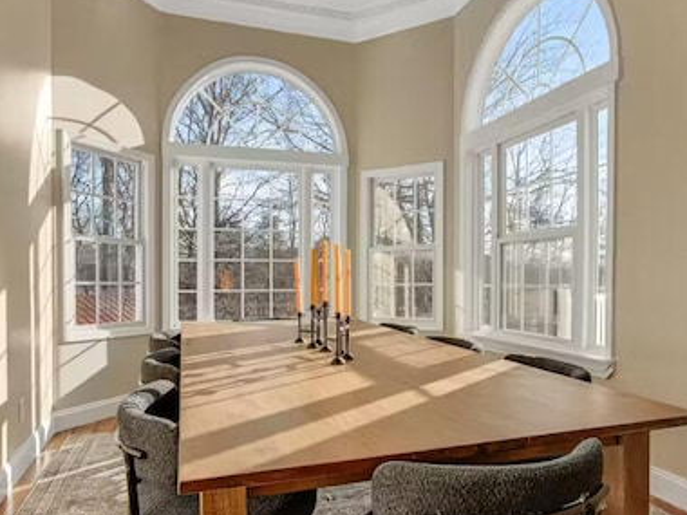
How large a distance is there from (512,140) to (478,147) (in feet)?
1.42

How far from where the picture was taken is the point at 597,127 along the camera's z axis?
331cm

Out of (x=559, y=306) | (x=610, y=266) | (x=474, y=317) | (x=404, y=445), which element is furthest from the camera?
(x=474, y=317)

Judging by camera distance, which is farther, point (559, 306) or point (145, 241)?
point (145, 241)

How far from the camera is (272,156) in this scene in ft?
17.4

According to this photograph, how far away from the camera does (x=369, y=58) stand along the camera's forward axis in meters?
5.52

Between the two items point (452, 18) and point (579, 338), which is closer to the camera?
point (579, 338)

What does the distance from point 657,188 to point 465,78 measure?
7.86 feet

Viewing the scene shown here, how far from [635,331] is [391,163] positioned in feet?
9.85

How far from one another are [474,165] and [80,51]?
3.17 m

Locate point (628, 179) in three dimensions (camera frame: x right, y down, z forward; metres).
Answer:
(1.55, -0.42, 2.98)

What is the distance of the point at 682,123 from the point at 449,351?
5.25ft

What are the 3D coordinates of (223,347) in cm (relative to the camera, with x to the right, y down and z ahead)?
(-54, 41, 249)

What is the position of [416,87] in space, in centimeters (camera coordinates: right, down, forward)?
(69, -158, 524)

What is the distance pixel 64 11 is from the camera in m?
4.05

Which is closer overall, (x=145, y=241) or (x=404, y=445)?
(x=404, y=445)

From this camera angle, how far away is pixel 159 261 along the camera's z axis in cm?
489

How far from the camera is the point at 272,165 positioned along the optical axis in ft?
17.5

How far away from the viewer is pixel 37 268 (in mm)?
3615

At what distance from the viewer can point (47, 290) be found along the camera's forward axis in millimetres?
3843

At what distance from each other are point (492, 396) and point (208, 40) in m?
4.60

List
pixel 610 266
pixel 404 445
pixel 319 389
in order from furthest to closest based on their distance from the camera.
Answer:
pixel 610 266, pixel 319 389, pixel 404 445

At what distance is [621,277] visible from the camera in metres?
3.00
